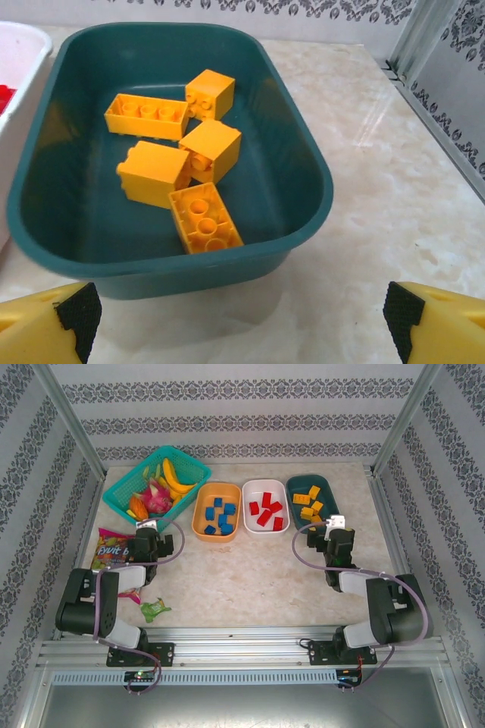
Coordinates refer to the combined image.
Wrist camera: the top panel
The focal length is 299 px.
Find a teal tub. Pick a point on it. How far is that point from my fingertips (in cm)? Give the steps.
Where the fingertips would meet: at (244, 297), depth: about 9.3 cm
Teal tub: at (299, 179), depth: about 19.6 cm
Ahead = object depth - fingertip depth = 19.6 - 9.3 = 10.3 cm
Right of the fingertips: about 3.7 cm
Down from the fingertips: about -3.9 cm
Distance = sqrt(ahead^2 + right^2 + down^2) = sqrt(10.3^2 + 3.7^2 + (-3.9)^2) = 11.6 cm
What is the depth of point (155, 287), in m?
0.149
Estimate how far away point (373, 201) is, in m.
0.249
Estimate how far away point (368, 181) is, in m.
0.264
